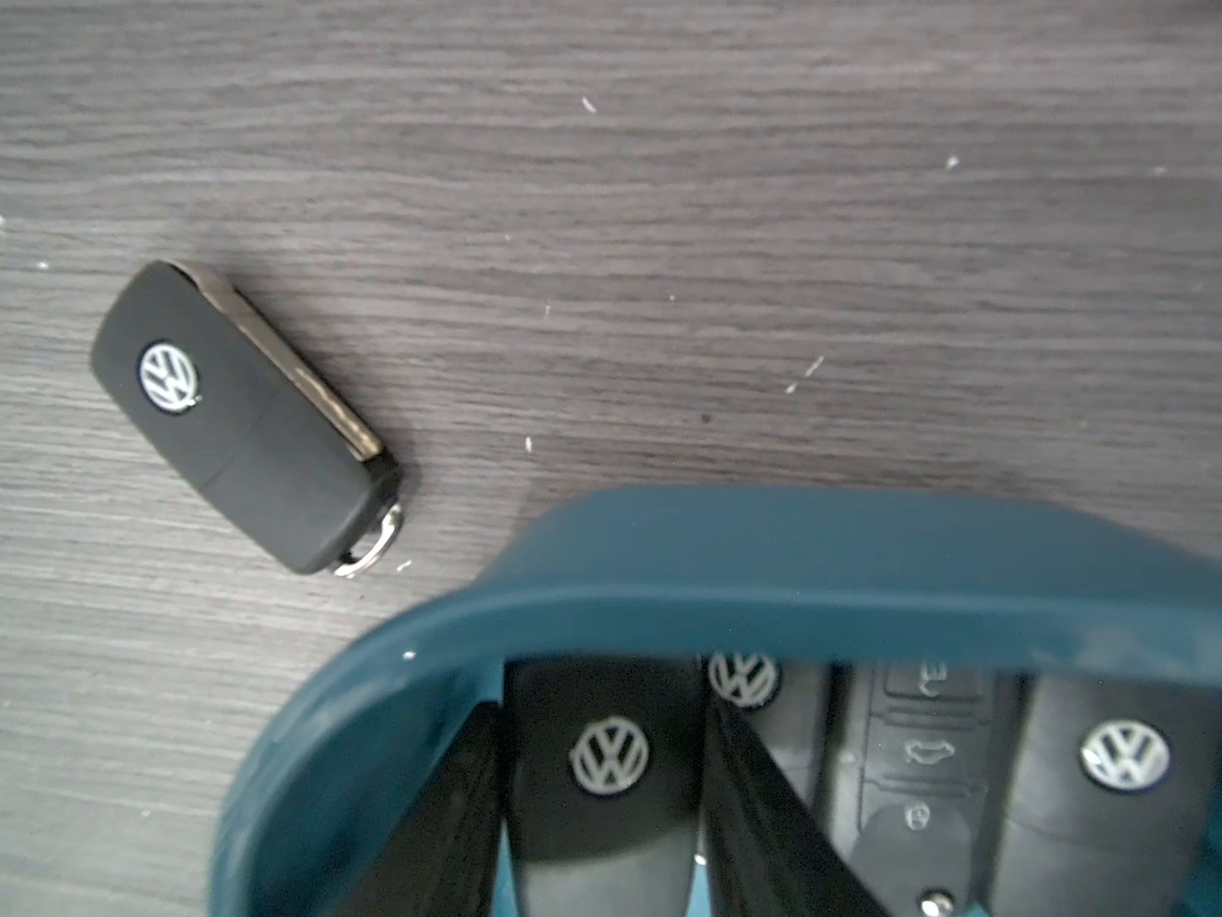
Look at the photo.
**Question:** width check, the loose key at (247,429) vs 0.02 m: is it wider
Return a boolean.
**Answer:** True

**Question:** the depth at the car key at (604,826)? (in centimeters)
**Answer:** 8 cm.

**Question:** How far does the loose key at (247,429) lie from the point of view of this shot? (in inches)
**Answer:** 4 in.

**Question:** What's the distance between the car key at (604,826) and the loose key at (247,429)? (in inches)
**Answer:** 4 in.

